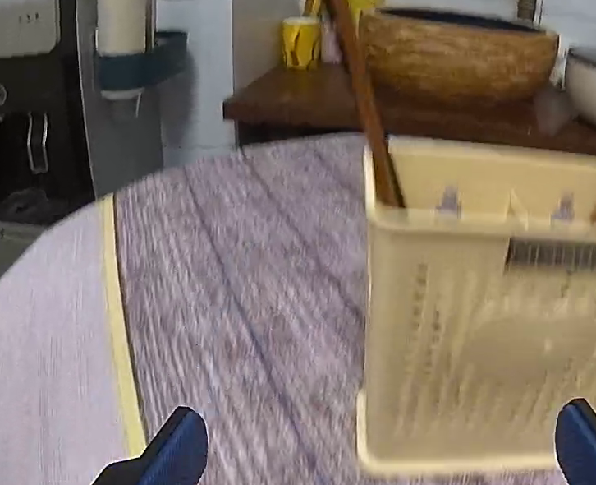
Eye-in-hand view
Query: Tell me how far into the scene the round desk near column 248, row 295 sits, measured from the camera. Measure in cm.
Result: 37.5
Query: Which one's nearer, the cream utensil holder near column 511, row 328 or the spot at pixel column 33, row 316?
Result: cream utensil holder near column 511, row 328
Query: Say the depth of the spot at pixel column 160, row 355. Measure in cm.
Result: 32.2
